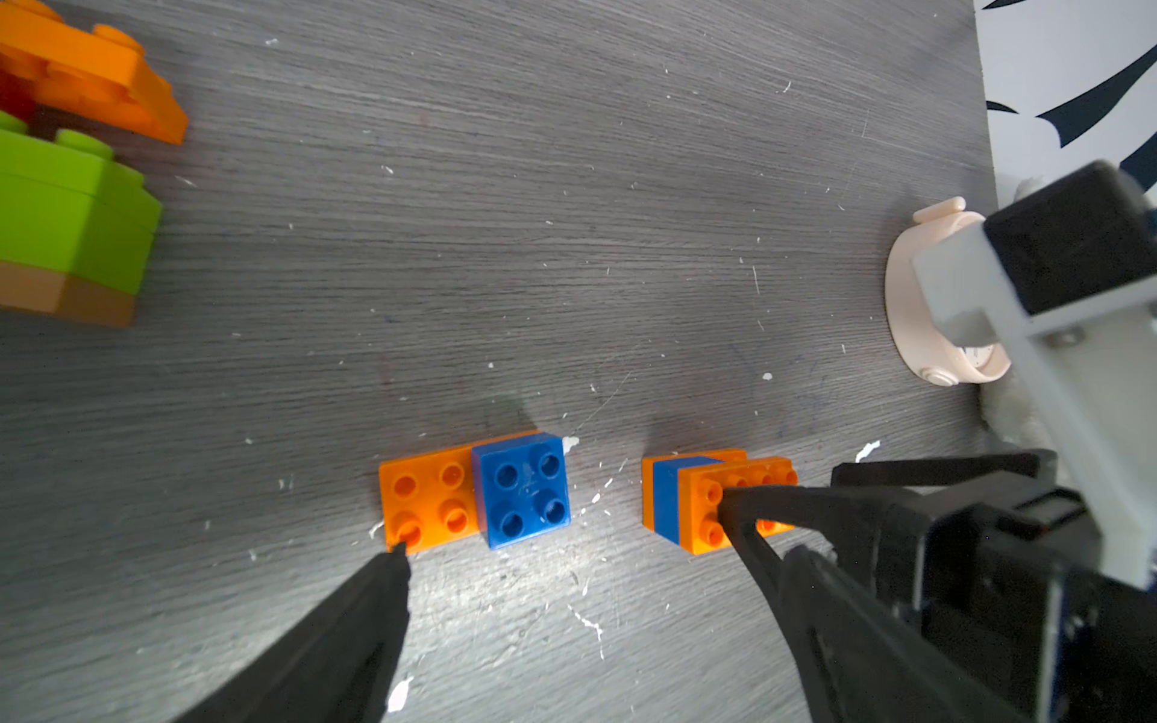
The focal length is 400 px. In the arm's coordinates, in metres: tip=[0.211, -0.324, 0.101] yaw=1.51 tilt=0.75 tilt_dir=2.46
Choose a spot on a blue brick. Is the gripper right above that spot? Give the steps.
Blue brick: pixel (520, 468)
Going straight down, the gripper lands at: (514, 521)
Gap right in the picture: about 0.002 m
Gap up in the picture: about 0.016 m
Picture right, in the arm's axes = (cos(yaw), sin(yaw)) = (cos(1.51), sin(1.51)) = (0.061, 0.998)
Picture up, in the arm's axes = (-sin(yaw), cos(yaw)) = (-0.998, 0.061)
Move = gap right * picture right + gap up * picture up = 0.002 * (0.061, 0.998) + 0.016 * (-0.998, 0.061) = (-0.016, 0.003) m
New position = tip + move = (0.211, -0.324) + (-0.016, 0.003) = (0.195, -0.321) m
Distance to move = sqrt((-0.016)^2 + 0.003^2) = 0.016 m
Lined up (within 0.02 m)? 0.016 < 0.02, so yes
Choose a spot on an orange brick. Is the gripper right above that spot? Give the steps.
Orange brick: pixel (705, 483)
Going straight down, the gripper lands at: (514, 521)
Gap right in the picture: about 0.078 m
Gap up in the picture: about 0.007 m
Picture right, in the arm's axes = (cos(yaw), sin(yaw)) = (cos(1.51), sin(1.51)) = (0.061, 0.998)
Picture up, in the arm's axes = (-sin(yaw), cos(yaw)) = (-0.998, 0.061)
Move = gap right * picture right + gap up * picture up = 0.078 * (0.061, 0.998) + 0.007 * (-0.998, 0.061) = (-0.002, 0.078) m
New position = tip + move = (0.211, -0.324) + (-0.002, 0.078) = (0.209, -0.246) m
Distance to move = sqrt((-0.002)^2 + 0.078^2) = 0.078 m
Lined up (within 0.02 m)? 0.078 >= 0.02, so no
